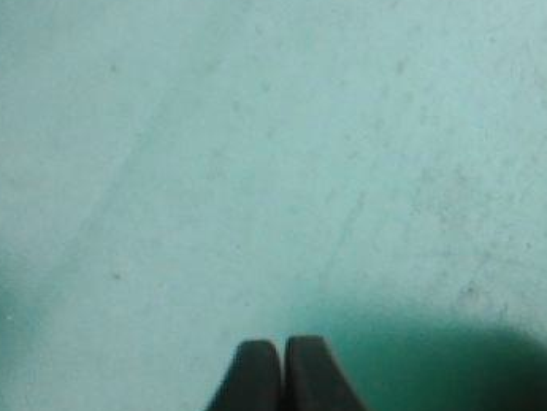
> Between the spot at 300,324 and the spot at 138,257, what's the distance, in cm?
5.6 cm
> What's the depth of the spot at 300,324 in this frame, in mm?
229 mm
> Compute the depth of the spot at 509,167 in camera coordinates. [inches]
11.2 in
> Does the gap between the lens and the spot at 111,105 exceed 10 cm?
yes
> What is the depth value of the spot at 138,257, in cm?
20.1 cm
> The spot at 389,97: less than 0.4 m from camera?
yes
